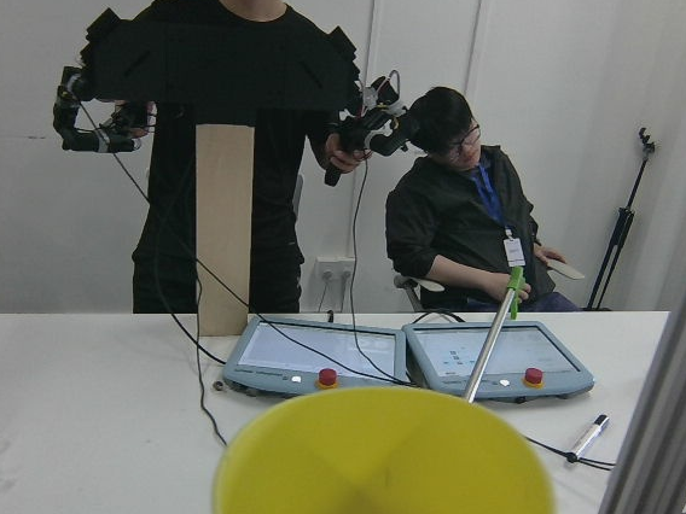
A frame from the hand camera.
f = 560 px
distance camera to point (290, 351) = 98.7 cm
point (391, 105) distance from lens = 100.2 cm
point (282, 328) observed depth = 105.7 cm
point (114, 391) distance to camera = 88.9 cm
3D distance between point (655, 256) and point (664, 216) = 17.5 cm
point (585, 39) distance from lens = 230.4 cm
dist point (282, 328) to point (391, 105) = 45.6 cm
